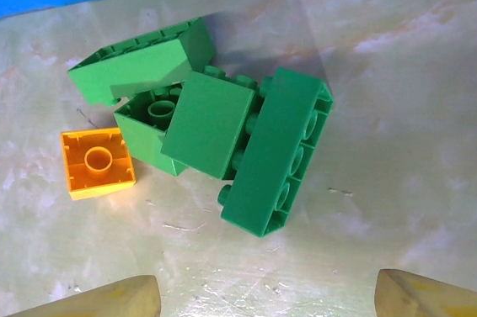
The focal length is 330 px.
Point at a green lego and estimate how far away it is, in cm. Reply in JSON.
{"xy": [147, 62], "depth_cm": 14.5}
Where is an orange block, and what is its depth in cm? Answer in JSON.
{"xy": [99, 164], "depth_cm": 17.1}
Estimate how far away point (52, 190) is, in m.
0.21
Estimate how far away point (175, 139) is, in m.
0.14
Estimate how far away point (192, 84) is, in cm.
13.8
